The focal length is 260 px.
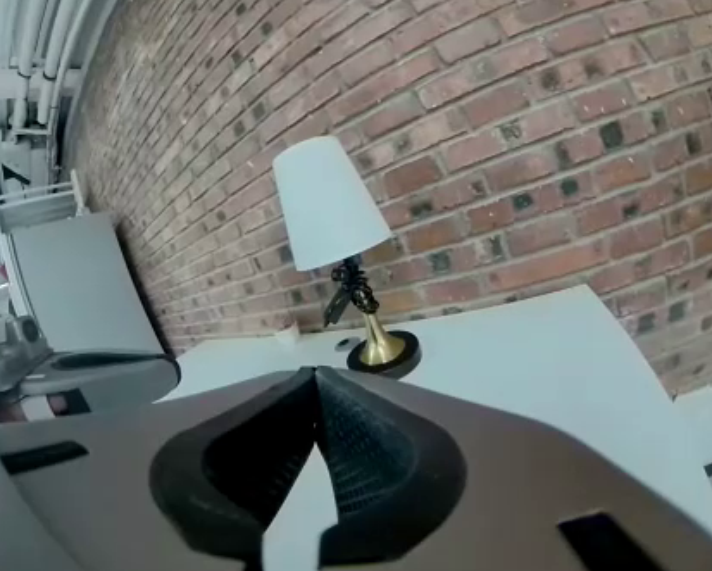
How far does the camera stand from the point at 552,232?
405mm

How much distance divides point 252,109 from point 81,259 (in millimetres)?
1128

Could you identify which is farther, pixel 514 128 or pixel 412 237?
pixel 412 237

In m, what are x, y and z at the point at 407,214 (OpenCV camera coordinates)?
(0.102, -0.134, 0.491)

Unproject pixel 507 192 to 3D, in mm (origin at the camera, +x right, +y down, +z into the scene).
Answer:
(266, -150, 408)

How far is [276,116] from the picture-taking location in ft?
1.636

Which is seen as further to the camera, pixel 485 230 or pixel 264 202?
pixel 264 202

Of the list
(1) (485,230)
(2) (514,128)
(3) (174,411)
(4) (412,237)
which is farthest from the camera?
(4) (412,237)

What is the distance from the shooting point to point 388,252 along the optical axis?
537 mm

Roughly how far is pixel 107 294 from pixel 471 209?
147.9 cm

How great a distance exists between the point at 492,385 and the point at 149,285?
4.756 ft

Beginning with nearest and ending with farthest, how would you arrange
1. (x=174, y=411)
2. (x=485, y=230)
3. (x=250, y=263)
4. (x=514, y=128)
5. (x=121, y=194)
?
1. (x=174, y=411)
2. (x=514, y=128)
3. (x=485, y=230)
4. (x=250, y=263)
5. (x=121, y=194)

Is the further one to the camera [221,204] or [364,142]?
[221,204]

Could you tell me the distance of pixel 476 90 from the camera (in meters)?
0.353

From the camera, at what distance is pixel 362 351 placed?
0.481 metres

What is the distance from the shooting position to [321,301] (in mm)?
658

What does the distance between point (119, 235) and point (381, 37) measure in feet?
5.173

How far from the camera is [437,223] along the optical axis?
1.566 feet

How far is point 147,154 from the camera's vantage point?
2.430 ft

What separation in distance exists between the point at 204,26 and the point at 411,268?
2.917 ft

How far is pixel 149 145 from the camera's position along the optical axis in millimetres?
715

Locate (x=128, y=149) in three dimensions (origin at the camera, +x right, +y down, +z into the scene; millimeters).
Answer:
(-1003, -575, 784)

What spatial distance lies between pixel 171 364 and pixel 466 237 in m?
0.477
